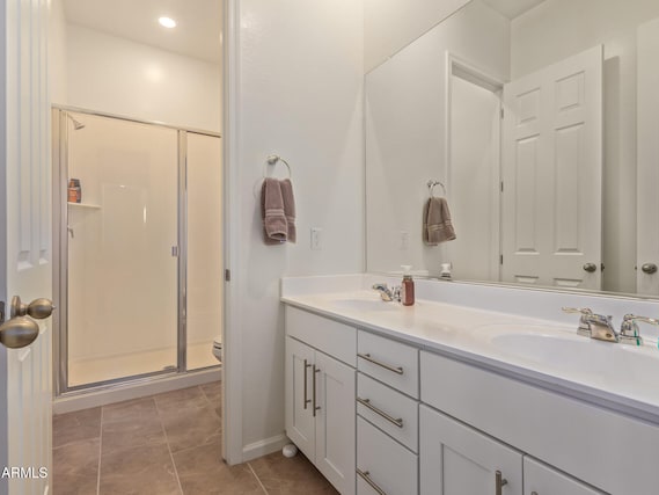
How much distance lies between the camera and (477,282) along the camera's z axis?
1451 mm

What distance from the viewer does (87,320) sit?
278 cm

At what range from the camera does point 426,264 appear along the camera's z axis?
1.71 metres

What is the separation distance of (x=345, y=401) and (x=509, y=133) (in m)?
1.21

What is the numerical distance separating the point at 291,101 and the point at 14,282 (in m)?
1.50

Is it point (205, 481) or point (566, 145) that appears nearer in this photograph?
point (566, 145)

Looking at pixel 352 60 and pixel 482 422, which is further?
pixel 352 60

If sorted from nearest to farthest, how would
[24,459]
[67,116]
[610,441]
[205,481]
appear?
[610,441]
[24,459]
[205,481]
[67,116]

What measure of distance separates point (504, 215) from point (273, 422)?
4.86ft

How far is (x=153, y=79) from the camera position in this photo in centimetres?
300

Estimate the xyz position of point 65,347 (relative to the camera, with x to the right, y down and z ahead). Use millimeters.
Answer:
(-1735, 655, 2313)

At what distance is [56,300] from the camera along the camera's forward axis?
7.68ft

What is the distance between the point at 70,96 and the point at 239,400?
8.60 ft

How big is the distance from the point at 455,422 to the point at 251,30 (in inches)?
73.6

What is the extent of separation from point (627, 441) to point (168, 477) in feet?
5.70

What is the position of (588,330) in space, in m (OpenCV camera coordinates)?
(0.75, 0.24, 0.99)

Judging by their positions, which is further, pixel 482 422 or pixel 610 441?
pixel 482 422

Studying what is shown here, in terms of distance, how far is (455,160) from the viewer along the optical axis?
1570 millimetres

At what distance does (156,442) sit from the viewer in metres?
1.85

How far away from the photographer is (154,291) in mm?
3028

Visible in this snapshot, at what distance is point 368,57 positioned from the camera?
2056 millimetres

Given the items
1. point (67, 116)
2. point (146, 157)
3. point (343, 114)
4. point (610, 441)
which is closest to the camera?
point (610, 441)

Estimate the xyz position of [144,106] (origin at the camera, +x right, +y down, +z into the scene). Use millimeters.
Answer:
(-1563, -1194, 2958)
